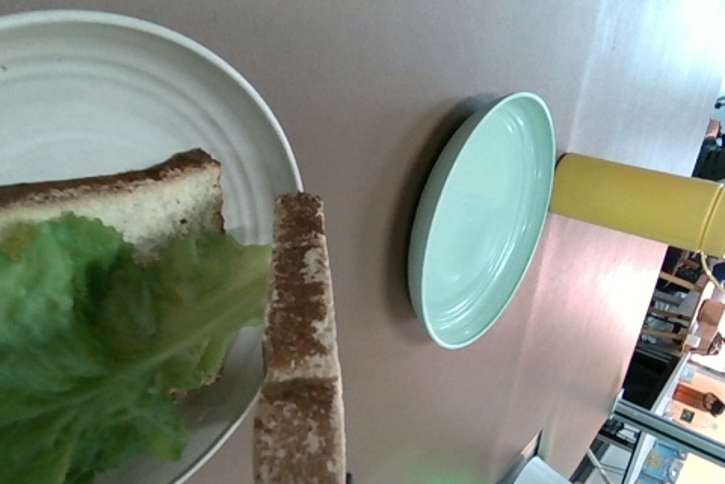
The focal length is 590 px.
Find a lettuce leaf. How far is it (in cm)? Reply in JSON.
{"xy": [27, 356], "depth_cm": 19.6}
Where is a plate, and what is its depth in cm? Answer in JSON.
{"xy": [484, 204], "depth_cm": 47.3}
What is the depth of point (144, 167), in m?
0.227
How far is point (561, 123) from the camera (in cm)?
55.4
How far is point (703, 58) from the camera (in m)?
0.932
